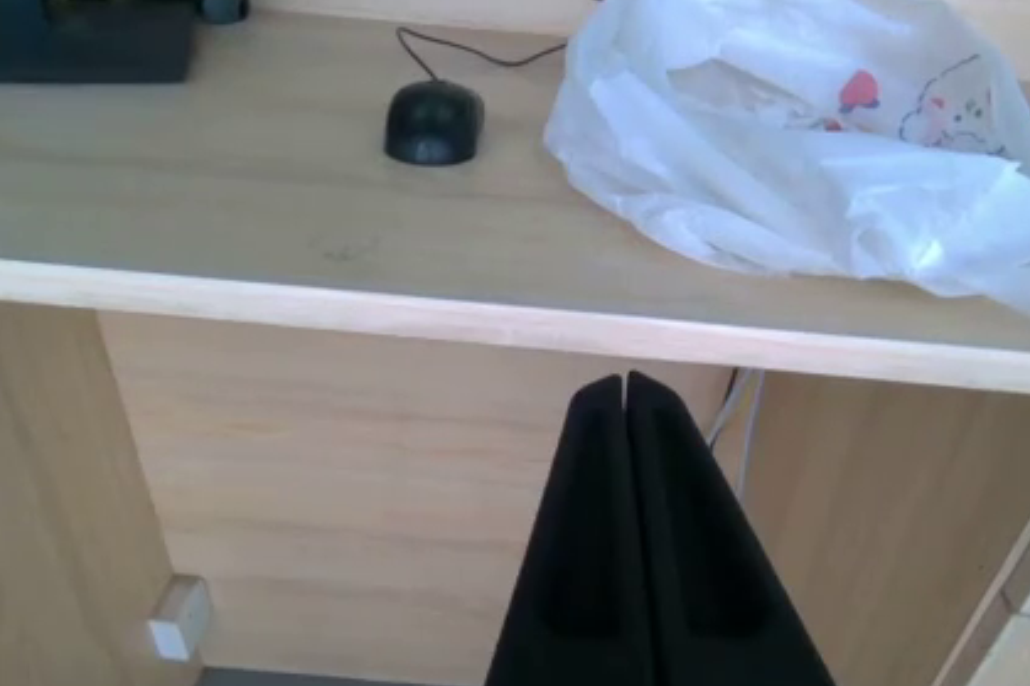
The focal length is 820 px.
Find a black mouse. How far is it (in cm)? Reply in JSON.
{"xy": [433, 111], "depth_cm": 42.8}
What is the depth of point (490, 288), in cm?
32.5
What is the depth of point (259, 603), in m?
1.136
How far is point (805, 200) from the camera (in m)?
0.302
